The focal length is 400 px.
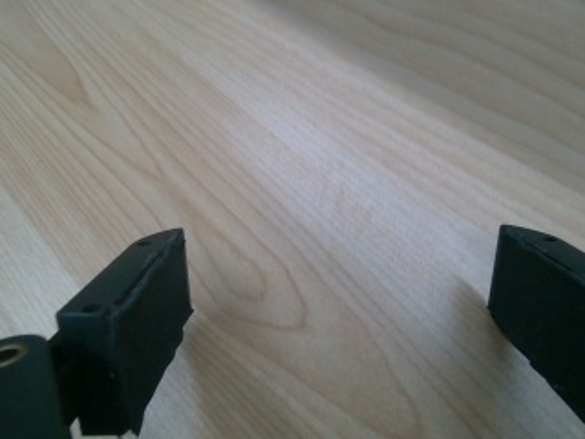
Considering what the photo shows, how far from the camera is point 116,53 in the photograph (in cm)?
16.3

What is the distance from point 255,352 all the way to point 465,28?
14.8cm

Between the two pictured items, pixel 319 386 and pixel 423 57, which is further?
pixel 423 57

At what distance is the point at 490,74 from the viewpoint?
0.475ft

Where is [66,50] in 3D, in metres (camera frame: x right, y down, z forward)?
(-0.093, -0.070, 0.166)

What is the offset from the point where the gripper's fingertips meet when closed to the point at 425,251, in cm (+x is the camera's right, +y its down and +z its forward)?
(2.6, 0.3, 0.0)

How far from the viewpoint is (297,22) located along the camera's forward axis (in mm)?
166

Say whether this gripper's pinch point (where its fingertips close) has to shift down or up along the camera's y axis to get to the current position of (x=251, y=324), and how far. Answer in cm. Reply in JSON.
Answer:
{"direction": "down", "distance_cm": 2.1}

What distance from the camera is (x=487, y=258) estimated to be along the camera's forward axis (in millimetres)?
110

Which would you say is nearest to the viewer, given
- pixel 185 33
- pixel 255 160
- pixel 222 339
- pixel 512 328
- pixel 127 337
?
pixel 127 337

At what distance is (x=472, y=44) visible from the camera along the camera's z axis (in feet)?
0.503

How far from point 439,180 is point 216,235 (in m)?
0.071

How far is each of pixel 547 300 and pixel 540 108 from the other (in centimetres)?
9.4

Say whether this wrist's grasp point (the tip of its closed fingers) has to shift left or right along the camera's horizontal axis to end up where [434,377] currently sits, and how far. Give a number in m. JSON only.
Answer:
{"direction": "right", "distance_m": 0.022}

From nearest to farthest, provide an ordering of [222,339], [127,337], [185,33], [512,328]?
[127,337]
[512,328]
[222,339]
[185,33]

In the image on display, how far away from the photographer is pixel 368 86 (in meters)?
0.146

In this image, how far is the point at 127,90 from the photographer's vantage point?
0.152m

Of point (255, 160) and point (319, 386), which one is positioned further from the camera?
point (255, 160)

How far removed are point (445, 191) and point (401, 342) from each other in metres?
0.050

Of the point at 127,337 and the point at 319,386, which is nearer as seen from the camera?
the point at 127,337

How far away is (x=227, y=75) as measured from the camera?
15.3 centimetres

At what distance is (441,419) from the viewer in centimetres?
9.1

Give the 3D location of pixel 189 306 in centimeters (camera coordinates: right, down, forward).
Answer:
(-2.7, 2.2, 10.4)

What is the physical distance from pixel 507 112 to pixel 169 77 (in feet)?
0.410

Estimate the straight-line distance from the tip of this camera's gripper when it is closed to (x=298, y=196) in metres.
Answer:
0.021

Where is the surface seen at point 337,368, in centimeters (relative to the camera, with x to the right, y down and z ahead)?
(1.1, 3.7, 9.9)

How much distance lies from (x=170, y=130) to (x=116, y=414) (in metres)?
0.101
